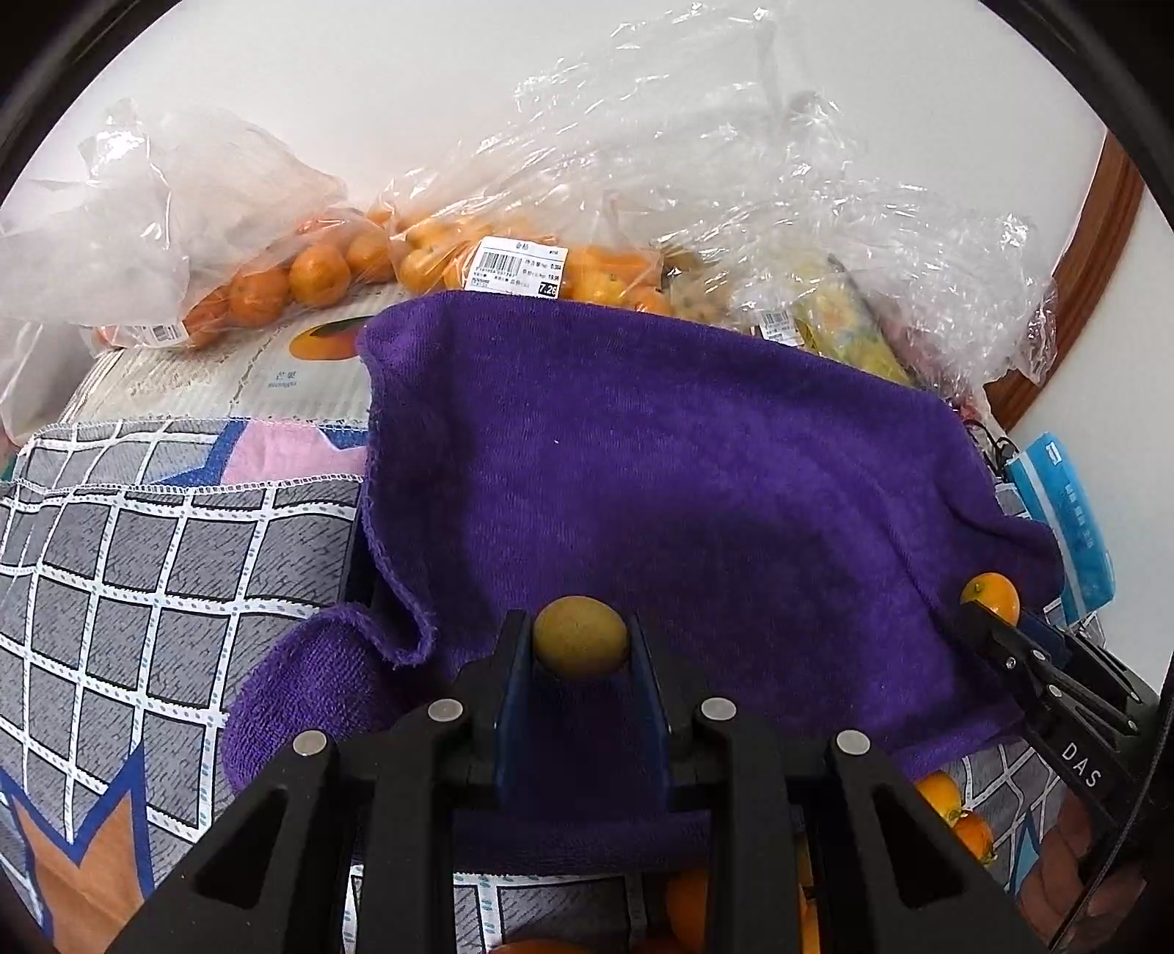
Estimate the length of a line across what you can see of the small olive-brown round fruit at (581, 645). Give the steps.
Physical size ≈ 2.1 cm
Edge pixels: (581, 596), (581, 678)
Apparent size = 678 - 596 = 82 px
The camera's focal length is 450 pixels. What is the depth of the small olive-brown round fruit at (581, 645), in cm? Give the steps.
Depth = focal length · physical size / apparent size = 450 · 2.1 / 82 = 11.5 cm
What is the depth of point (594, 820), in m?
0.10
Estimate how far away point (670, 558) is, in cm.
16.1
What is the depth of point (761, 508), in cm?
18.4
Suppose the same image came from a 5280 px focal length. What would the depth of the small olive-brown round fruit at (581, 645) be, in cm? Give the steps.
Depth = focal length · physical size / apparent size = 5280 · 2.1 / 82 = 135.2 cm
